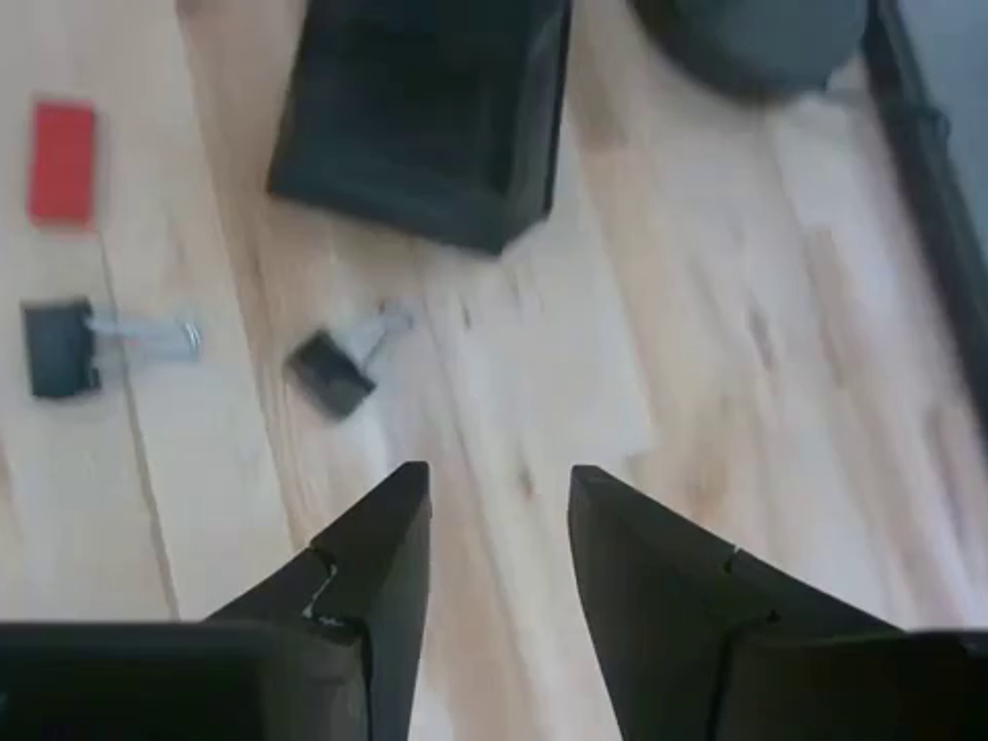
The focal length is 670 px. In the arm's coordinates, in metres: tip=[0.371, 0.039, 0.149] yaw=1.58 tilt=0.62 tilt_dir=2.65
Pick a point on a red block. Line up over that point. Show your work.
Red block: at (62, 120)
Spot straight below the gripper: (334, 489)
Gap right in the image ~ -0.106 m
Gap up in the image ~ 0.136 m
Image right, in the arm's axes = (cos(yaw), sin(yaw)) = (cos(1.58), sin(1.58)) = (-0.009, 1.000)
Image up, in the arm's axes = (-sin(yaw), cos(yaw)) = (-1.000, -0.009)
Move = gap right * image right + gap up * image up = -0.106 * (-0.009, 1.000) + 0.136 * (-1.000, -0.009) = (-0.135, -0.107) m
Target = tip + move = (0.371, 0.039) + (-0.135, -0.107) = (0.236, -0.068) m
Length of the move = sqrt((-0.135)**2 + (-0.107)**2) = 0.172 m
Lined up to begin with (within 0.02 m)? 0.172 >= 0.02, so no
